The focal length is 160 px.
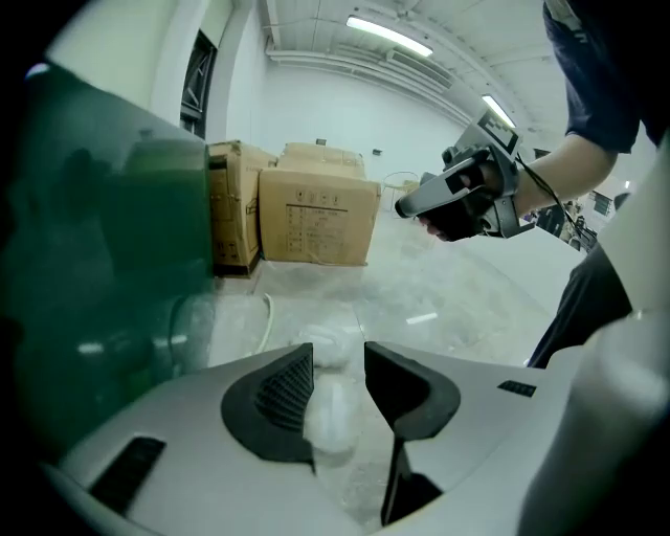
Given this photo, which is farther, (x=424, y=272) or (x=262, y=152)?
(x=424, y=272)

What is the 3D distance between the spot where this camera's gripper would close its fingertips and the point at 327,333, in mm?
335

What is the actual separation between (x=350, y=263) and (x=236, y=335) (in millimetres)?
644

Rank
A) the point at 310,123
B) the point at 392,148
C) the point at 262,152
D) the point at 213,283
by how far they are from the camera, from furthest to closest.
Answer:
1. the point at 392,148
2. the point at 310,123
3. the point at 262,152
4. the point at 213,283

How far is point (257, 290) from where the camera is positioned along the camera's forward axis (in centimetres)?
62.7

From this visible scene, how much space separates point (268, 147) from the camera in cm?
222.4

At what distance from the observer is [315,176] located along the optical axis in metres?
0.61

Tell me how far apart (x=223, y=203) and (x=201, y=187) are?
20.7 cm

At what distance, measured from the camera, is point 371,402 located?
0.33 meters

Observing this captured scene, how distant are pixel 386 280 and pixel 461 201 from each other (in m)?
0.69

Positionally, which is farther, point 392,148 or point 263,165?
point 392,148

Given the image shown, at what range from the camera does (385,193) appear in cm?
254.7

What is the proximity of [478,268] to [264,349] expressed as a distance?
166.3 centimetres

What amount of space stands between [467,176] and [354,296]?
59.9 centimetres

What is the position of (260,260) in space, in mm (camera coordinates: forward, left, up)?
(801, 407, 42)

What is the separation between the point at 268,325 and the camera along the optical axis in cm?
47.3

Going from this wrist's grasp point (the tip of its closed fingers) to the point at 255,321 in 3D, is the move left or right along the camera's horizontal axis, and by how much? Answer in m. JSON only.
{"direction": "left", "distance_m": 0.284}

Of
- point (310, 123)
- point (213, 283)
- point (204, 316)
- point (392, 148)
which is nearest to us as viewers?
point (204, 316)

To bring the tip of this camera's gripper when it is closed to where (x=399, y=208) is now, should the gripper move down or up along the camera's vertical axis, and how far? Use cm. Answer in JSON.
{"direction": "up", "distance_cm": 12.1}

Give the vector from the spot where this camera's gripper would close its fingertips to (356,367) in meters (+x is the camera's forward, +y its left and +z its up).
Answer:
(0.302, -0.052, -0.238)

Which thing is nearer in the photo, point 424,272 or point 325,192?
point 325,192

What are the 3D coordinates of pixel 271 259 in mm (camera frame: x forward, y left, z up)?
(816, 346, 48)

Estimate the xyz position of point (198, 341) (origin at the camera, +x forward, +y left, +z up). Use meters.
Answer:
(0.304, 0.349, -0.188)

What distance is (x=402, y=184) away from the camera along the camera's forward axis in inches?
121.99

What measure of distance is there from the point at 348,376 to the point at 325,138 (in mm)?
3286

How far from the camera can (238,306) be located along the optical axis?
539 mm

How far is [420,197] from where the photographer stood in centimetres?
14.7
